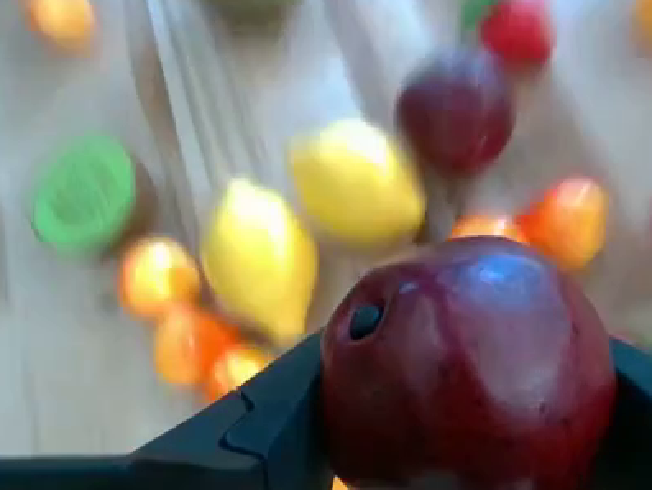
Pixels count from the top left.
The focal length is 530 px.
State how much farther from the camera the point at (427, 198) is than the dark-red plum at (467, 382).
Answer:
Roughly 15.9cm farther from the camera.
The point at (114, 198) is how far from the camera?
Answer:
The point at (114, 198) sits about 23.0cm away.
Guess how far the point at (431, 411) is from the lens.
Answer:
About 6.7cm.
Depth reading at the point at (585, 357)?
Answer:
The camera is 7.0cm from the point at (585, 357).
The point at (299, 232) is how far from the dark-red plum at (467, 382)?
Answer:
14.6cm
